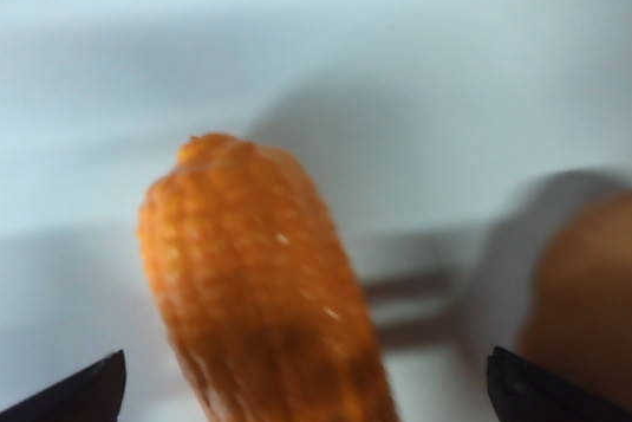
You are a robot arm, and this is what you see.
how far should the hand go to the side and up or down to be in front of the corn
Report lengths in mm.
6 mm left, 15 mm up
